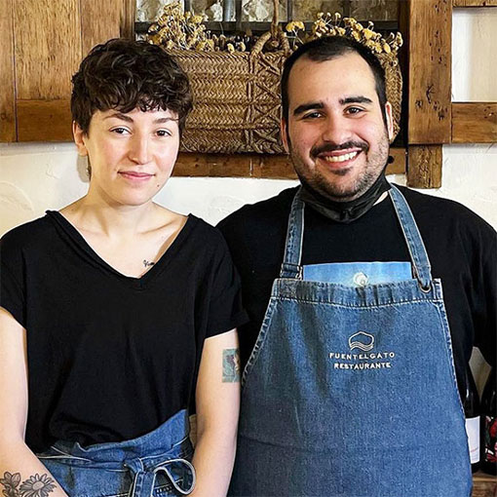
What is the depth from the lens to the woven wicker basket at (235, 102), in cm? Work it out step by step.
Edges: (172, 55), (285, 55)
Physical size across the line of sight ≈ 29.4 cm
Size in pixels = 285 − 172 = 113 px
Focal length ≈ 760 px
Distance from the camera = focal length × physical size ÷ size in pixels = 760 × 29.4 ÷ 113 = 197.7 cm
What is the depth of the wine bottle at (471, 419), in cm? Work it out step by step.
Edges: (470, 367), (474, 472)
Physical size across the line of sight ≈ 26.5 cm
Size in pixels = √((474 − 470)² + (472 − 367)²) = 105 px
Distance from the camera = focal length × physical size ÷ size in pixels = 760 × 26.5 ÷ 105 = 191.8 cm
